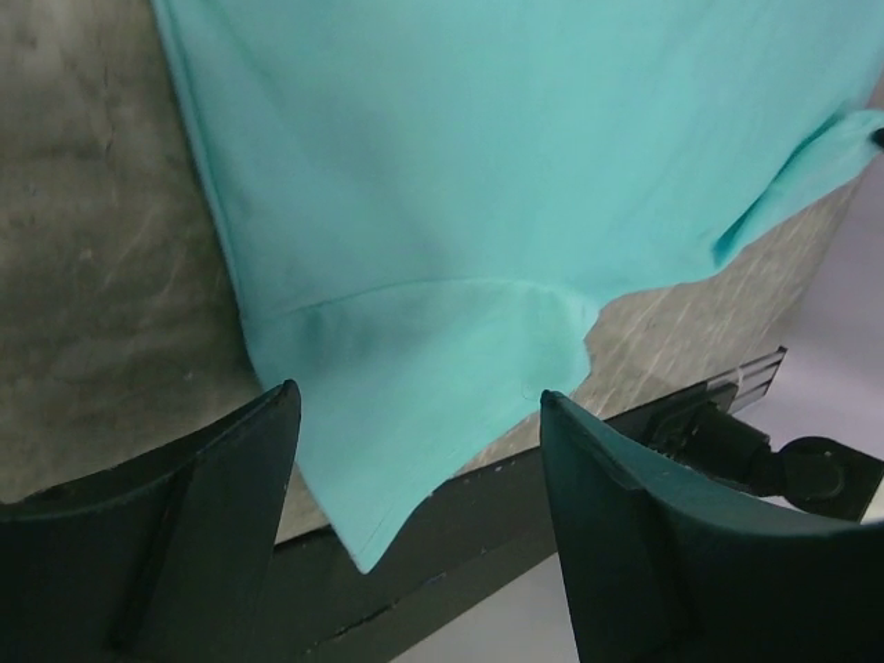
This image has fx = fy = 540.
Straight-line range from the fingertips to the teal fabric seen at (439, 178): eight centimetres.
